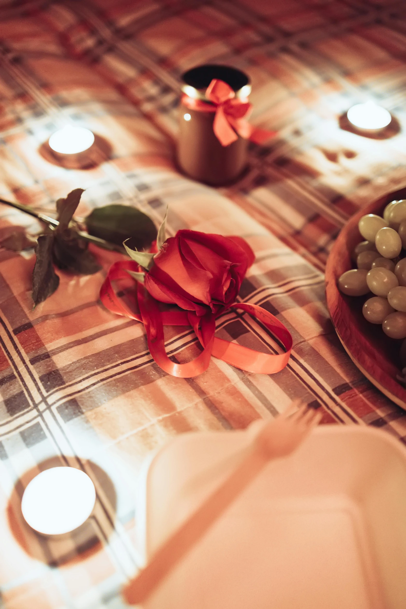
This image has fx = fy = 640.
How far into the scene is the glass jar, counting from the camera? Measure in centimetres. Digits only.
52.1
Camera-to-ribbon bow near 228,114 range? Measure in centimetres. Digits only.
49.8
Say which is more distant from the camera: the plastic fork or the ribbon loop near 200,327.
ribbon loop
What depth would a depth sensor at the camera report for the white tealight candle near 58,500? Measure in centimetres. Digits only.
34.2
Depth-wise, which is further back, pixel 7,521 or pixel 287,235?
pixel 287,235
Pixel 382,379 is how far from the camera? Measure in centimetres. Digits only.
37.8
